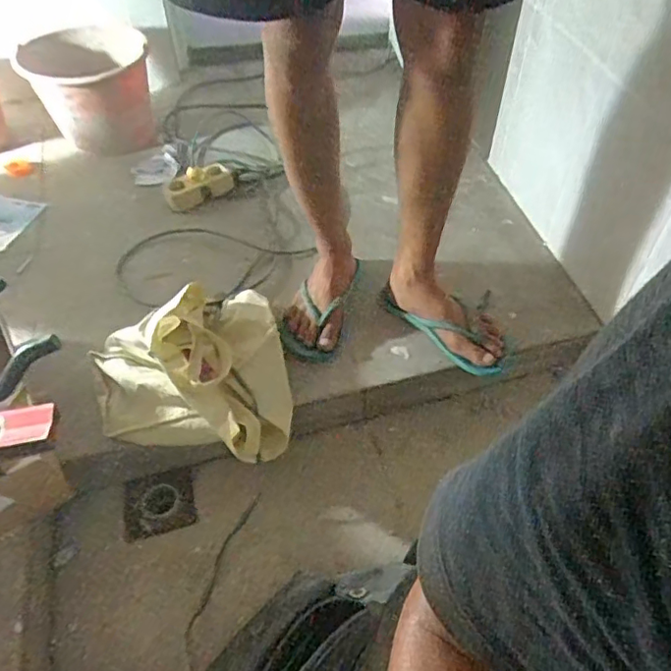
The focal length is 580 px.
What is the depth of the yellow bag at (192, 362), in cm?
89.4
